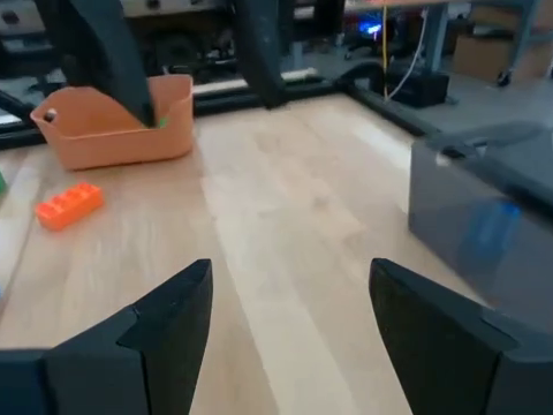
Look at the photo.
From where the picture was taken, the spot at (x=358, y=317) is about 0.277 metres away.
The spot at (x=470, y=104) lies at roughly 2.841 metres from the camera.
The distance separating the spot at (x=358, y=317) and the spot at (x=1, y=210) is roughly 0.408 metres.
Relative to the camera, the spot at (x=278, y=234) sits at a depth of 0.360 metres.
